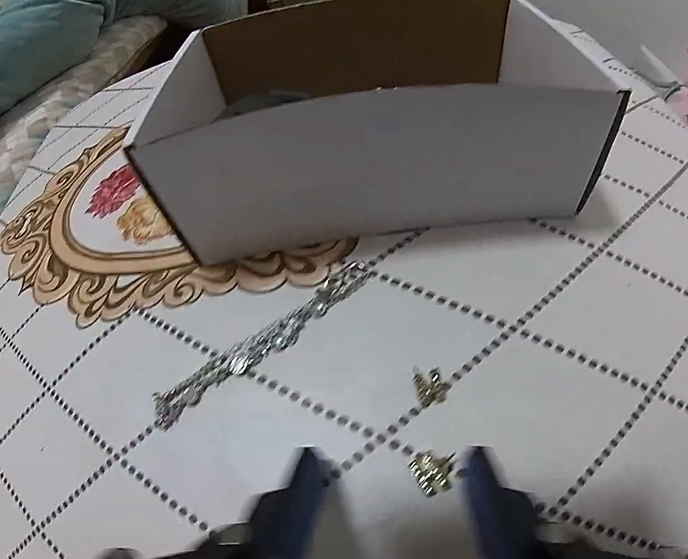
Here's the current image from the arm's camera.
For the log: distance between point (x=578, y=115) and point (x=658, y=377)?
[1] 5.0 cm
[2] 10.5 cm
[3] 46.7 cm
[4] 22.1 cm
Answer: [2]
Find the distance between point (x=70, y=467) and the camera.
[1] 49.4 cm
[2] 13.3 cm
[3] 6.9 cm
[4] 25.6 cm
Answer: [2]
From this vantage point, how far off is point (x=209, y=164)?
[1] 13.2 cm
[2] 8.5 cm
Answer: [1]
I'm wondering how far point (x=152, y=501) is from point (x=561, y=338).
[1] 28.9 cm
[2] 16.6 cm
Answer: [2]
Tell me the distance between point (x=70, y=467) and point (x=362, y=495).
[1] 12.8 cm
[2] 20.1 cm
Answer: [1]
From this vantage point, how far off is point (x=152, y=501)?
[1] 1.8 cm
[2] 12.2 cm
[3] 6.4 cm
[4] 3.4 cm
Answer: [2]
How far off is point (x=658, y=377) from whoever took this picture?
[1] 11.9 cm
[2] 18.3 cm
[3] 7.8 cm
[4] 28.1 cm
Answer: [1]
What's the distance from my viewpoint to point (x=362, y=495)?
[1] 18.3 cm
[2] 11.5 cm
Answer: [2]
